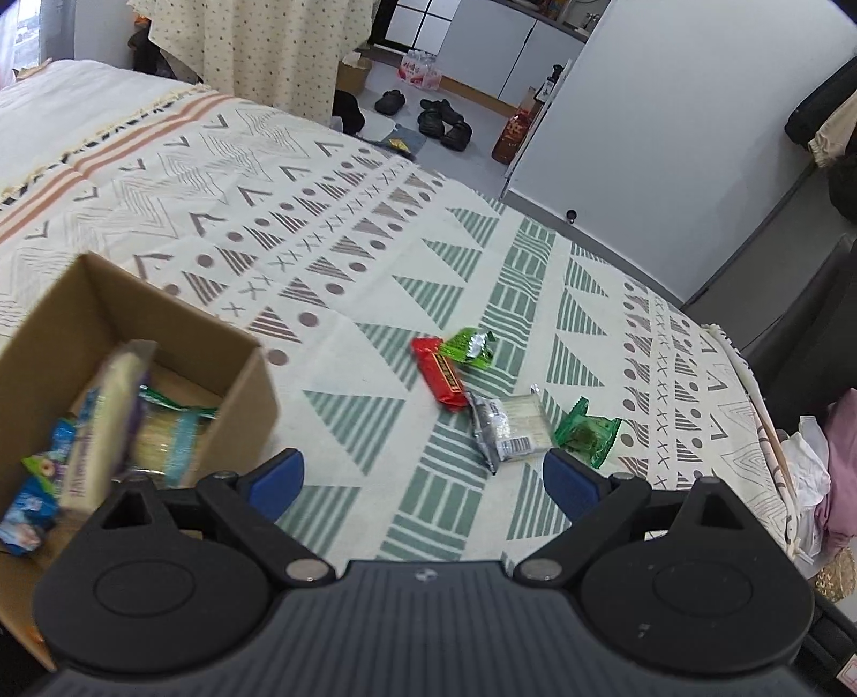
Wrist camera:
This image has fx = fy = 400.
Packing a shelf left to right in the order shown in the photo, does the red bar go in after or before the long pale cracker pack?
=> after
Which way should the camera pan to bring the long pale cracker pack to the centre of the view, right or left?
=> left
